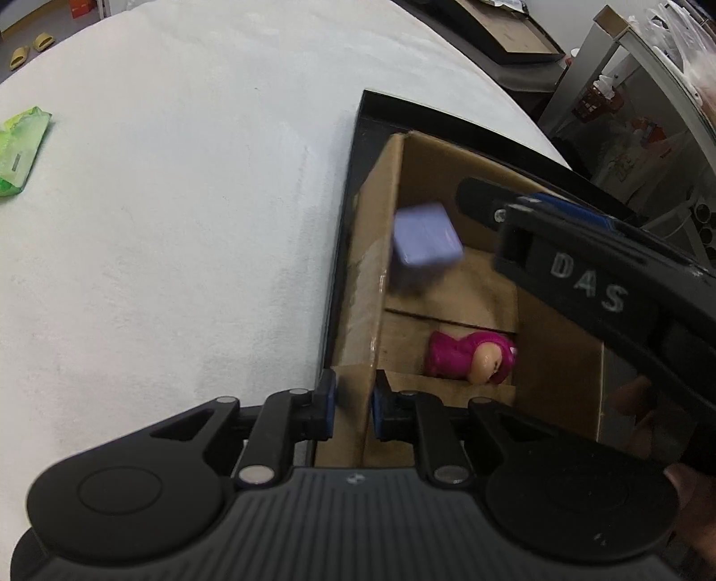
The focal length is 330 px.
Need to know if the spot at pixel [589, 252] is further from the camera than the spot at pixel [528, 95]. Yes or no?

No.

I want to know how far the spot at pixel [545, 283] is from the camera. In cm, please.

7.7 centimeters.

Which has the larger distance to the camera, the spot at pixel [617, 437] or the spot at pixel [304, 326]?

The spot at pixel [617, 437].

